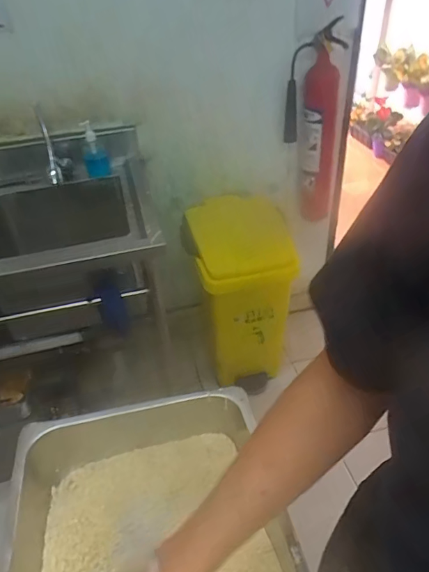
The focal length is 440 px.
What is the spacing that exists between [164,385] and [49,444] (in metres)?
1.104

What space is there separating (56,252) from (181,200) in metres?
0.750

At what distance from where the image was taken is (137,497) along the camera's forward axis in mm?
631

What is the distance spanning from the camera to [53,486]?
638 mm

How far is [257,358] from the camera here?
1.647m

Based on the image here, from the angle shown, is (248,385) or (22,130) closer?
(22,130)

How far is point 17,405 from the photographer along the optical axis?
4.414 ft

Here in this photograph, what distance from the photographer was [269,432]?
0.418 metres

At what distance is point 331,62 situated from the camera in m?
1.460

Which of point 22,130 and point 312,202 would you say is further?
point 312,202

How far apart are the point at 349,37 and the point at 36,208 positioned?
3.795 feet

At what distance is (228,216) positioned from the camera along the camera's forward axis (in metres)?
1.625

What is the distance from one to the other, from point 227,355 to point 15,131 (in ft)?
3.246

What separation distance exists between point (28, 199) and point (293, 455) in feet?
4.163

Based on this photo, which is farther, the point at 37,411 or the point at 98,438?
the point at 37,411

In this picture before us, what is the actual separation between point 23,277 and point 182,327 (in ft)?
2.605

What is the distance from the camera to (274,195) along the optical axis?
169.9 centimetres

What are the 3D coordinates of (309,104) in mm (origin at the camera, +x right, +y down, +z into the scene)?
(319, -611, 1487)

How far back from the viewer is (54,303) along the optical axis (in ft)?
3.803

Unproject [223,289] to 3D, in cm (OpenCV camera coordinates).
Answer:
(2.7, 1.0, 138.1)

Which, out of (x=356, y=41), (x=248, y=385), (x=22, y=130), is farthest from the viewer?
(x=248, y=385)

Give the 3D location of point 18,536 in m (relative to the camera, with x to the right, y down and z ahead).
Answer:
(-0.254, 0.324, 0.574)

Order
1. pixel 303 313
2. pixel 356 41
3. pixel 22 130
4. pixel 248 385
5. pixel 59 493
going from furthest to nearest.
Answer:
pixel 303 313 > pixel 248 385 > pixel 356 41 > pixel 22 130 > pixel 59 493
